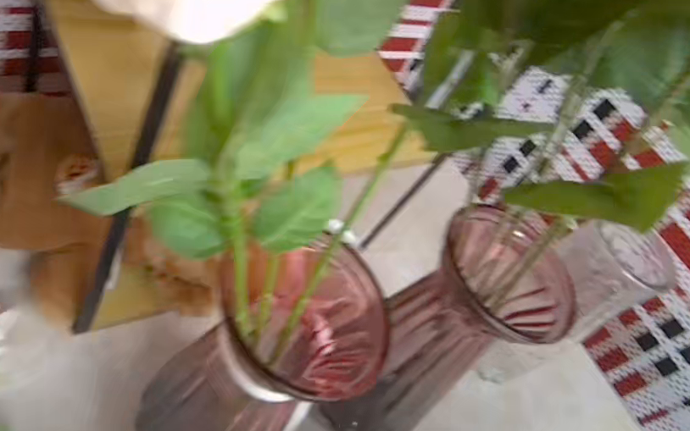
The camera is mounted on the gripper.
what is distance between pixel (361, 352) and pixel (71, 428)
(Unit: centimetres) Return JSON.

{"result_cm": 24.1}

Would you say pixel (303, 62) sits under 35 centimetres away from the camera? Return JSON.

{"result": true}

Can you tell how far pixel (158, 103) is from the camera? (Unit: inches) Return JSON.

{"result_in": 10.4}

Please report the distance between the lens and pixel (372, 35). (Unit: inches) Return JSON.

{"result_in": 10.7}

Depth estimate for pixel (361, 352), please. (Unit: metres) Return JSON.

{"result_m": 0.320}

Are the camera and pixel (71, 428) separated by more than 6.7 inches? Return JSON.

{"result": true}

